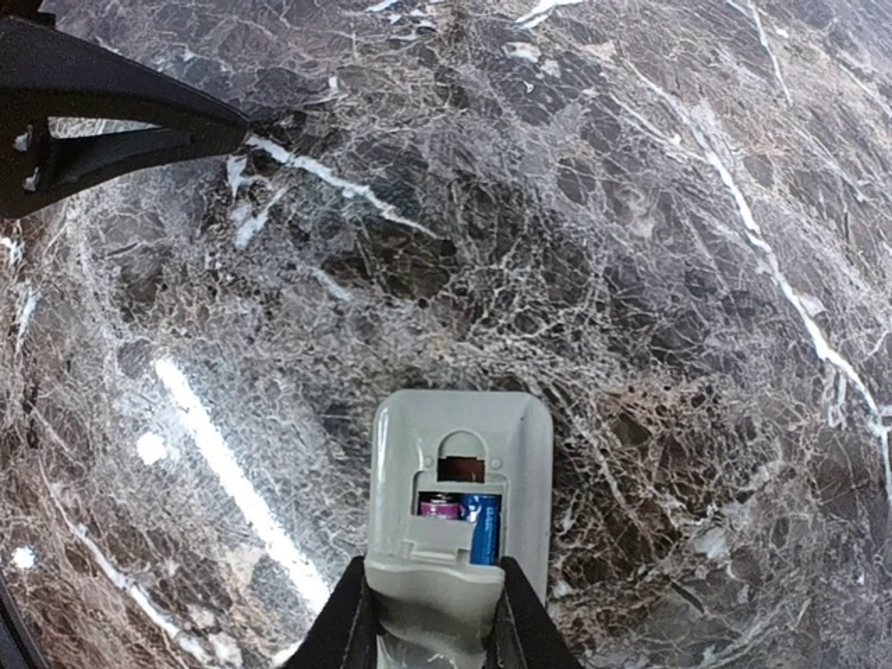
In the gripper's forward direction, the gap from the tips to the remote control at pixel (460,439) measures 1.4 in.
To line up on the remote control at pixel (460,439), the camera view shows the gripper should go up.
From the end effector fingertips to the pale grey battery cover at pixel (427,586) it is 0.5 in.
